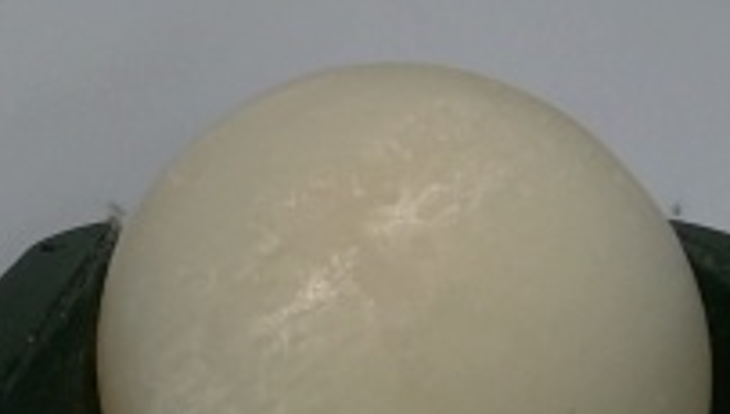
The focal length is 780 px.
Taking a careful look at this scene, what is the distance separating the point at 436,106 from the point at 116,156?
0.141 m

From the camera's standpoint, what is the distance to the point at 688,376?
0.261ft

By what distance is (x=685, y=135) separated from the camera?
221 mm

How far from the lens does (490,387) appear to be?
0.234 ft

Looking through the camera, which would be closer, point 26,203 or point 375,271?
point 375,271

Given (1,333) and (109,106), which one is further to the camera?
(109,106)

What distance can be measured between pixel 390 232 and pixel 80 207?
14.1cm

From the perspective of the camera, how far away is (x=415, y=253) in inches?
2.91

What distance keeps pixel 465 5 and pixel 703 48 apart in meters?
0.070

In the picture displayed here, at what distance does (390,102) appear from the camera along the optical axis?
0.270 ft

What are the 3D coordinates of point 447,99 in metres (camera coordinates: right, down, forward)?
(0.008, -0.011, 0.083)

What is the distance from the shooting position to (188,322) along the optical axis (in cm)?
7.4

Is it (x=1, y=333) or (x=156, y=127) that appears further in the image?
(x=156, y=127)

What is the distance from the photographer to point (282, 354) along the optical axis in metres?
0.071

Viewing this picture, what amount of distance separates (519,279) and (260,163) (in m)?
0.028

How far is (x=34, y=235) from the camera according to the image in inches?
7.41

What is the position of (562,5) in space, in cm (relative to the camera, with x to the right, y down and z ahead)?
(5.9, -6.1, 24.2)

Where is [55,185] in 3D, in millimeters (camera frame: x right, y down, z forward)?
(-80, -6, 196)

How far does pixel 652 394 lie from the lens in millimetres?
76

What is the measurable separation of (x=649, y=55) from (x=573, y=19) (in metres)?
0.024
